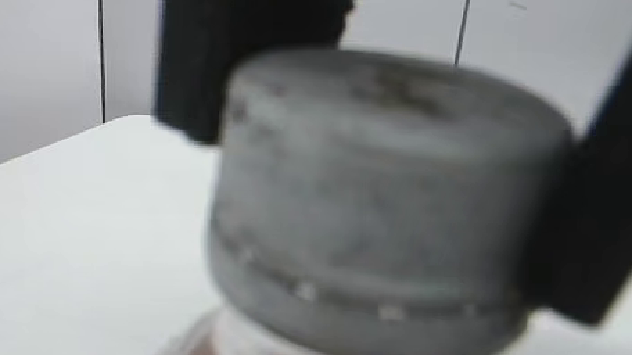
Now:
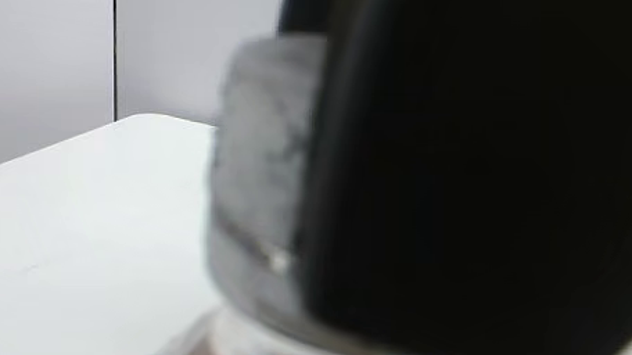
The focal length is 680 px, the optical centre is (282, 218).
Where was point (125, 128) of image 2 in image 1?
[113, 130]
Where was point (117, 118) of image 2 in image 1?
[105, 120]
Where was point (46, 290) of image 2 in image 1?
[36, 294]
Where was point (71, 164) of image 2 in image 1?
[59, 167]
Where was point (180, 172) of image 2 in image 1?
[170, 173]
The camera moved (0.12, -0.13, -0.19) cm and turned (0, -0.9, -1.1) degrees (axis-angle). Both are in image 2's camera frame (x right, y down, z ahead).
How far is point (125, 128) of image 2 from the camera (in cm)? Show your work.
Match in image 1: (113, 130)
Lens distortion: small
Corrected for the turn = (113, 130) rotated by (0, 0.9, 1.1) degrees = (126, 127)
Parallax in x = 126 - 125 = 1 px, too small to triangulate
Depth by eye ≈ 65.7 cm
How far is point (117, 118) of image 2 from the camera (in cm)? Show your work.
Match in image 1: (105, 120)
Lens distortion: small
Corrected for the turn = (105, 120) rotated by (0, 0.9, 1.1) degrees = (118, 117)
Parallax in x = 118 - 117 = 1 px, too small to triangulate
Depth by eye ≈ 78.4 cm
